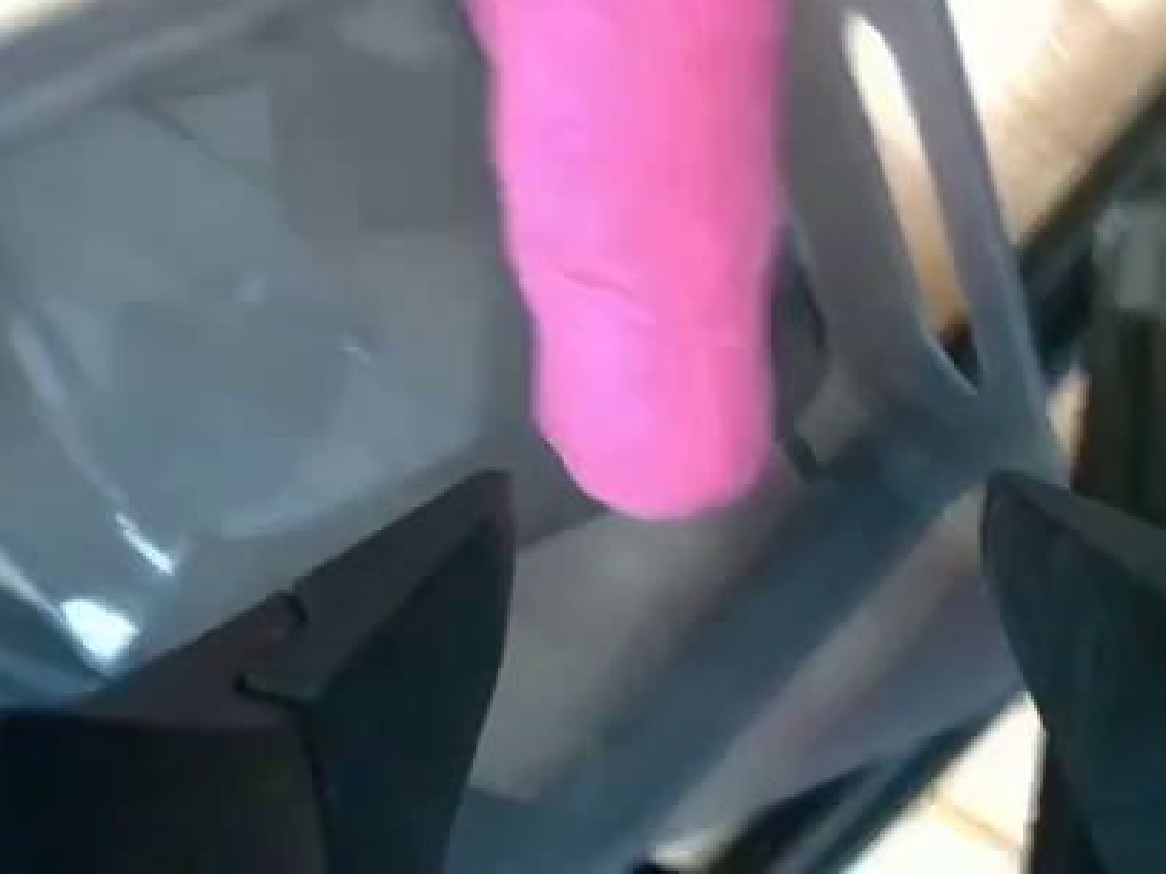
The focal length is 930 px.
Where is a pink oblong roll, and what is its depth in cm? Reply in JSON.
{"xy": [625, 187], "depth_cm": 13.1}
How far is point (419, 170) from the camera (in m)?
0.180
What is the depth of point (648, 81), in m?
0.122
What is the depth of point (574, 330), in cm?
14.6
